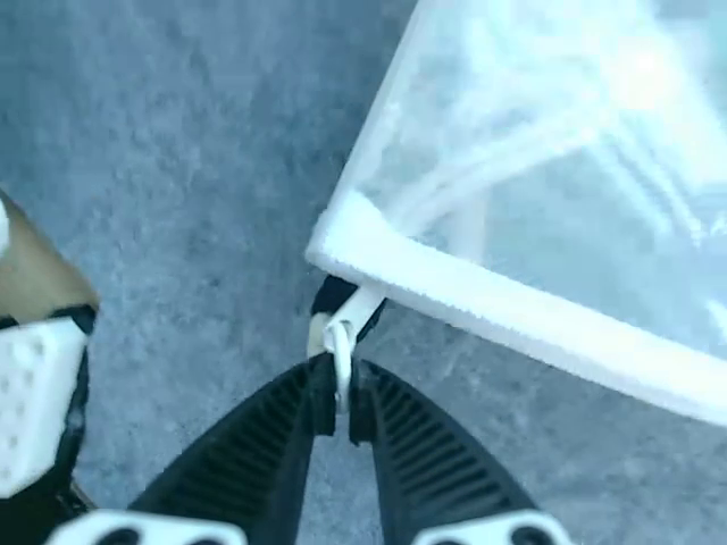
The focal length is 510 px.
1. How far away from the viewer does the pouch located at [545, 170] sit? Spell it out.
Seven inches.
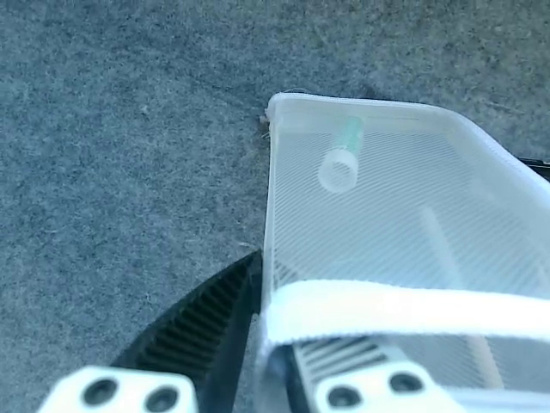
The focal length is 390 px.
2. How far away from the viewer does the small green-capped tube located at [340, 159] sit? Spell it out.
Ten inches.
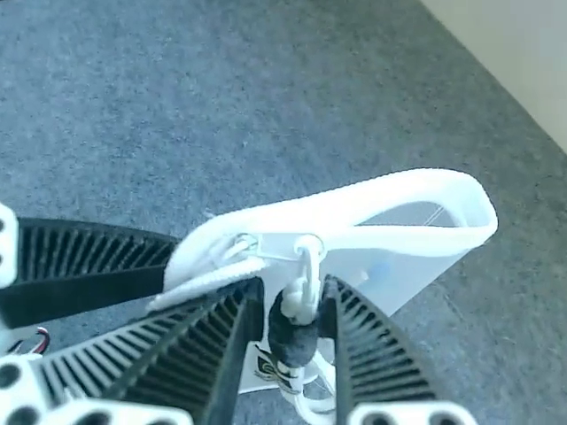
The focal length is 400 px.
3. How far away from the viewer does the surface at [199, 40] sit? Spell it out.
Twenty inches.
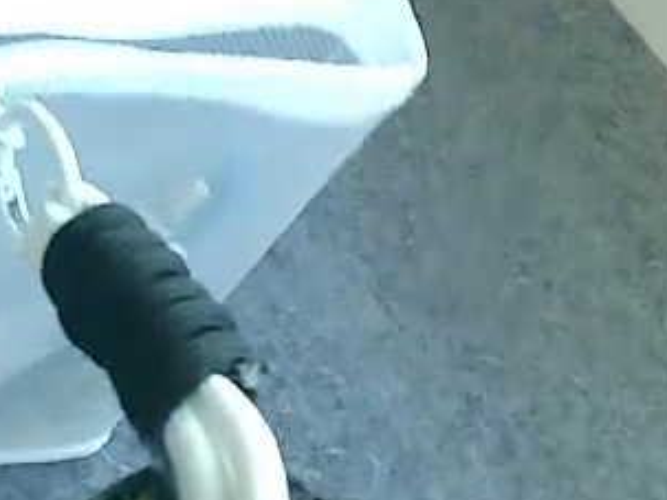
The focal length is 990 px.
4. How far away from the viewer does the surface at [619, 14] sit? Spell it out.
Twenty-three inches.
